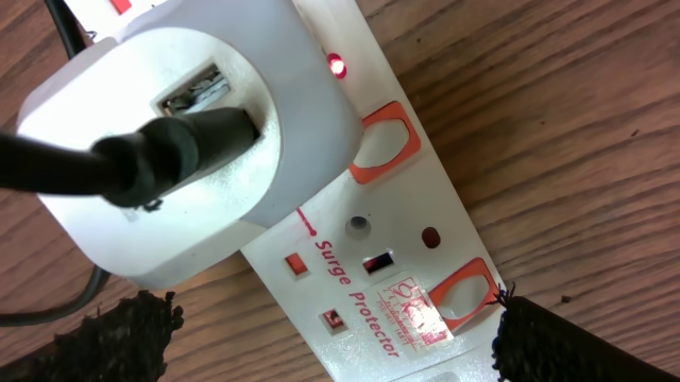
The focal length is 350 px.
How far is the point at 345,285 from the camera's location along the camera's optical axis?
0.344 feet

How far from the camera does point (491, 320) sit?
0.106m

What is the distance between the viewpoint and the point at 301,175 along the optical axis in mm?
65

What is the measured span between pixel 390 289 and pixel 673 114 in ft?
0.344

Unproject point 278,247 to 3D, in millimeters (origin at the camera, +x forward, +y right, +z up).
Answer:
(104, -17, -18)

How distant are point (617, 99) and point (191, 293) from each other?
16.8 cm

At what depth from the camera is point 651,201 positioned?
116mm

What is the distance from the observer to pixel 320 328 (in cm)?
11.1

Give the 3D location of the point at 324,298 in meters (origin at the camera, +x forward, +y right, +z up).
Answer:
(0.107, -0.004, -0.034)

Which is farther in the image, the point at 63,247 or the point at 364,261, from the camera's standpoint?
the point at 63,247

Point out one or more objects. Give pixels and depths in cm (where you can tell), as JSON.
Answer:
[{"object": "socket", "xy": [404, 244], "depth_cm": 10.0}, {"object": "lit red lamp", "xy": [338, 66]}, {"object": "orange-red switch", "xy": [468, 294], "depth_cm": 10.5}, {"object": "white adapter", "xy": [236, 80], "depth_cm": 5.7}]

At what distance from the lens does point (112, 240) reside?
73 mm

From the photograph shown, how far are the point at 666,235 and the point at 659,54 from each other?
0.061 meters

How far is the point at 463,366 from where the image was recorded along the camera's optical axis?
4.32 inches

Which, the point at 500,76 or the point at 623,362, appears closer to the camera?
the point at 623,362

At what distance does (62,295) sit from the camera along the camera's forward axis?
0.147 m

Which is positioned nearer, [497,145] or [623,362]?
[623,362]

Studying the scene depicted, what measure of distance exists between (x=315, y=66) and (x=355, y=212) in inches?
1.90
